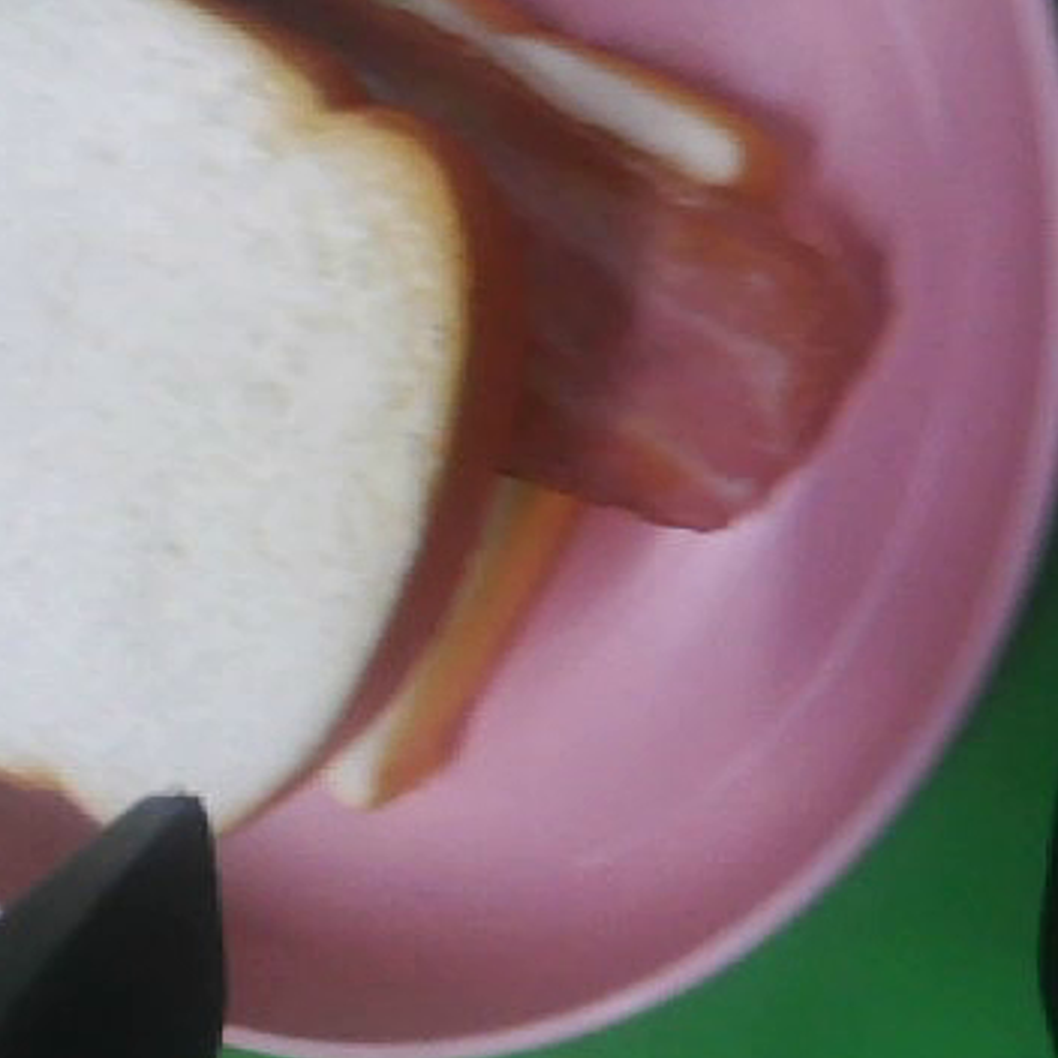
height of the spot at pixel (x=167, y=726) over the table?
5.3 cm
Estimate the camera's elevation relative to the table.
20.2 cm
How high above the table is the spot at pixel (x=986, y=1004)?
0.0 cm
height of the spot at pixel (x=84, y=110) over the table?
5.6 cm
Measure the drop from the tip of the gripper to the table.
9.5 cm
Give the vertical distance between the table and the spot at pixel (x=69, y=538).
5.5 cm
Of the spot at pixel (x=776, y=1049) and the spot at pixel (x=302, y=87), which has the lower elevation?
the spot at pixel (x=776, y=1049)
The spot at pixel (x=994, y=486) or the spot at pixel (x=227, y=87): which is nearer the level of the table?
the spot at pixel (x=994, y=486)
